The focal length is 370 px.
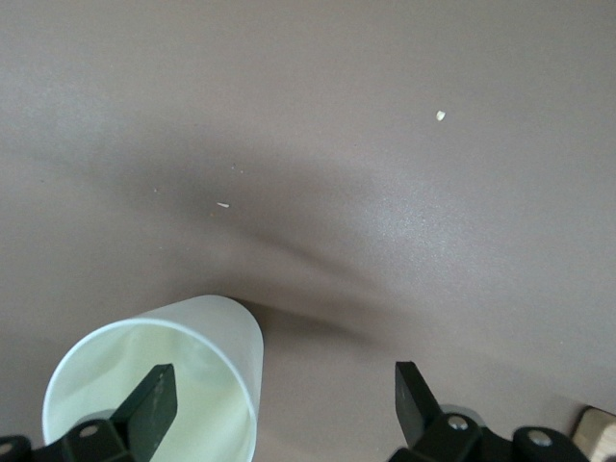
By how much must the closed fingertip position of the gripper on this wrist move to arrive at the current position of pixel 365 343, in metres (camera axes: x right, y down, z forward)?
(0.041, 0.002, 0.043)

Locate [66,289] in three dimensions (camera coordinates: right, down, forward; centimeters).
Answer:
(-13.9, 3.2, 21.0)

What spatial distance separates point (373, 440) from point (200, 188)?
172 mm

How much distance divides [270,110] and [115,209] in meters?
0.102

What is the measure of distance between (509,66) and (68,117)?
24.1 centimetres

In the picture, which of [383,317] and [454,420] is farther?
[383,317]

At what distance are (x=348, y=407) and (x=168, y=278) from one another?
0.408 feet

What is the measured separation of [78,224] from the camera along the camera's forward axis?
0.208m

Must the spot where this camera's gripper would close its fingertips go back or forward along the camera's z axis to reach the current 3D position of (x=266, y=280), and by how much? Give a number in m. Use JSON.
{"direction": "forward", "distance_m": 0.043}

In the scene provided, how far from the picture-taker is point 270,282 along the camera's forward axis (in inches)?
8.13

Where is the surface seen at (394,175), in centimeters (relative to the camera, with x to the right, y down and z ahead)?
(4.5, -3.1, 20.1)

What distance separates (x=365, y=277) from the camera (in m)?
0.204

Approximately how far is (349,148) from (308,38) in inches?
2.49

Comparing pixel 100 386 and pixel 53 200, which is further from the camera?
pixel 53 200

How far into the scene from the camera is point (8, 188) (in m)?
0.208

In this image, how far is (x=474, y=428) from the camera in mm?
100

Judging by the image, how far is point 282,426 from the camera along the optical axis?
0.691 ft

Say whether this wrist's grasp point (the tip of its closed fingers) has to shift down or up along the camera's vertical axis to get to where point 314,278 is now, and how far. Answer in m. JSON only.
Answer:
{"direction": "up", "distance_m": 0.034}

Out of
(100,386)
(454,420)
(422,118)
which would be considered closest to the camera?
(454,420)

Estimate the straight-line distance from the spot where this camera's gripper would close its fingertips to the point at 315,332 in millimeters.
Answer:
46

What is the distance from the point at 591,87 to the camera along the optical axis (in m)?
0.195

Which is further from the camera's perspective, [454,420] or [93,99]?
[93,99]

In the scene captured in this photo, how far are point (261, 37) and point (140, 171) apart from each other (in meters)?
0.099

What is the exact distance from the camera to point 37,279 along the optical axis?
21.1cm

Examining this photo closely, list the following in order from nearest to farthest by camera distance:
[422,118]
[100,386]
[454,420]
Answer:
[454,420] < [100,386] < [422,118]

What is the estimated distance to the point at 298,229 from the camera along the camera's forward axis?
204 mm

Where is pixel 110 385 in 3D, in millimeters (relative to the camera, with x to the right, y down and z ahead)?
(-86, 66, 159)
